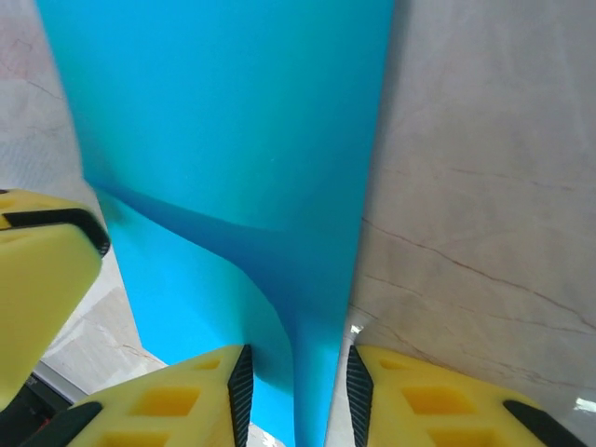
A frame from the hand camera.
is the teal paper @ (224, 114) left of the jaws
Yes

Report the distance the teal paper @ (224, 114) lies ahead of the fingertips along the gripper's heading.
About 1.2 cm

